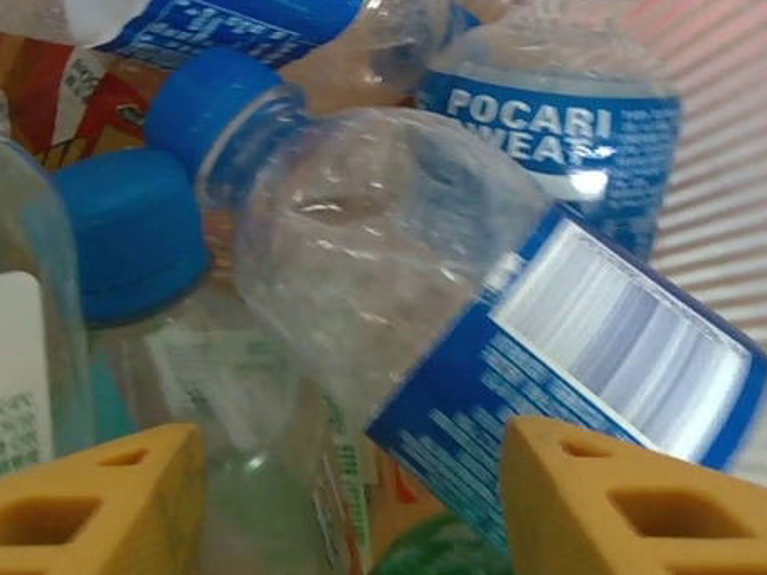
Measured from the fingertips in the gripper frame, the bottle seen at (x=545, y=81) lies two inches right, one inch up and three inches forward.
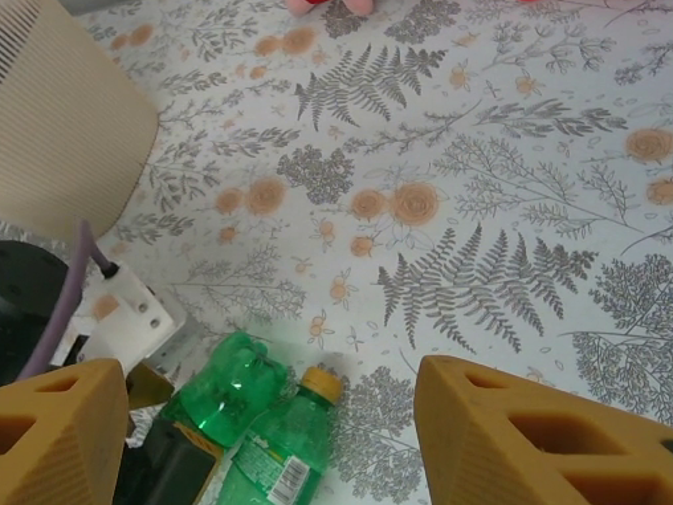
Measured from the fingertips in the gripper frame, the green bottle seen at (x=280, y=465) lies zero inches right, ten inches down and six inches forward.
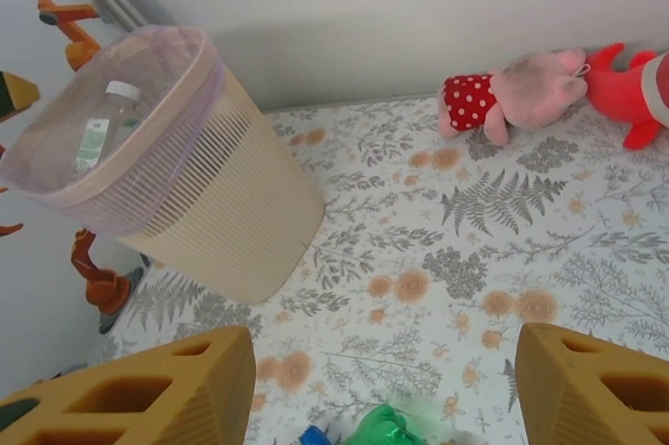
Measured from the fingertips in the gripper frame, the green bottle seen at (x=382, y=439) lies zero inches left, thirteen inches down and eight inches forward.
